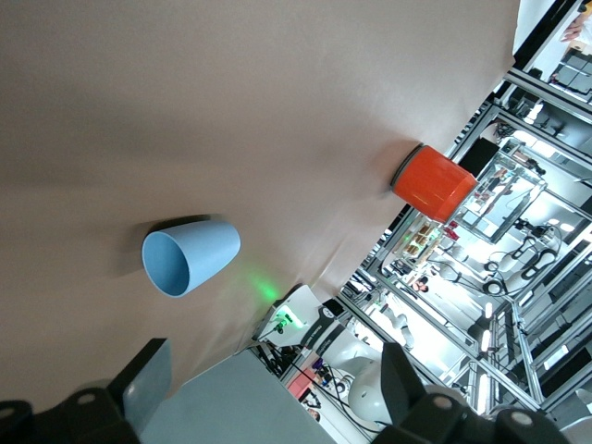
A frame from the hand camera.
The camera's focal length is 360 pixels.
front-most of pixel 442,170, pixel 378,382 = pixel 378,382
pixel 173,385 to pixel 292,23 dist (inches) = 30.3
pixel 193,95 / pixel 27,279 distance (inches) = 8.9
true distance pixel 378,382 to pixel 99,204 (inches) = 31.1
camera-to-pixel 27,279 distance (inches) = 12.7
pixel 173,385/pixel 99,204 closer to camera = pixel 99,204
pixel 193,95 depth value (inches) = 13.2
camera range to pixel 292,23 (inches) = 14.6
